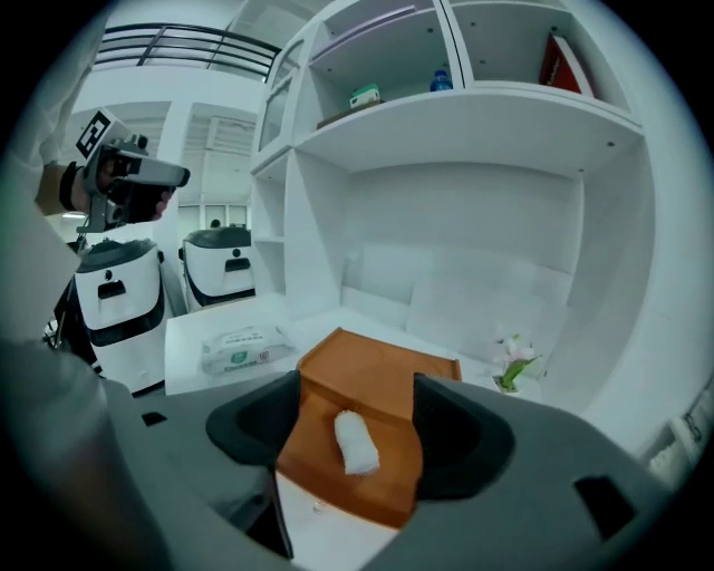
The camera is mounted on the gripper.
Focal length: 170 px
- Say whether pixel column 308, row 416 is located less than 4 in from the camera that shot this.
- Nope.
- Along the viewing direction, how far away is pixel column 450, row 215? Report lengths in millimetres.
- 428 mm.
